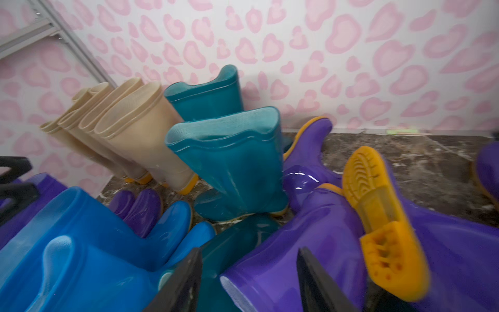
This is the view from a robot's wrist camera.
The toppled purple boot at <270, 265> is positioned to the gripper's right.
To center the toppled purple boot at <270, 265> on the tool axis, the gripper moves 3 centimeters to the right and 13 centimeters down.
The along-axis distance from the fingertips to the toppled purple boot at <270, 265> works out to 8 centimeters.
